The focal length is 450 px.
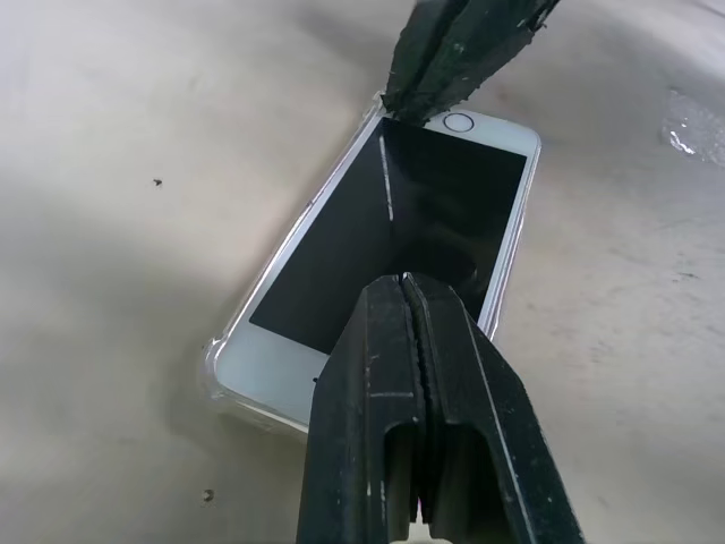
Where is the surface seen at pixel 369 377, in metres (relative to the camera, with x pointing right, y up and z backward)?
(0.001, -0.015, -0.063)

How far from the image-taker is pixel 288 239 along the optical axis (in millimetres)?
123

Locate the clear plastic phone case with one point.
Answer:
(211, 365)

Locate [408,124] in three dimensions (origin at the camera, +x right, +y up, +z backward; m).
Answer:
(0.015, 0.051, -0.151)

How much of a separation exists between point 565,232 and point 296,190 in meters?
0.086

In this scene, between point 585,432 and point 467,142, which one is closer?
point 585,432

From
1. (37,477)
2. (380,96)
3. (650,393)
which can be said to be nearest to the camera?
(37,477)

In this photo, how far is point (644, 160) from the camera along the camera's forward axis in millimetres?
168

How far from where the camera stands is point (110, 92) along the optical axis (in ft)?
0.477

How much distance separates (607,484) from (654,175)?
4.68 inches

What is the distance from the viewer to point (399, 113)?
0.148 meters

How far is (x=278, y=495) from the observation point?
0.295ft

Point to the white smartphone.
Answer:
[390, 244]

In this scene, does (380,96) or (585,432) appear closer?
(585,432)

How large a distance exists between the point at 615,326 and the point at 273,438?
9.8cm

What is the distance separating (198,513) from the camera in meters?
0.087

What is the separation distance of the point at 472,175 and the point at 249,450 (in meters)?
0.102

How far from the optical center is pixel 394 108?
14.7 centimetres

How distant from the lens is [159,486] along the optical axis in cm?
8.8
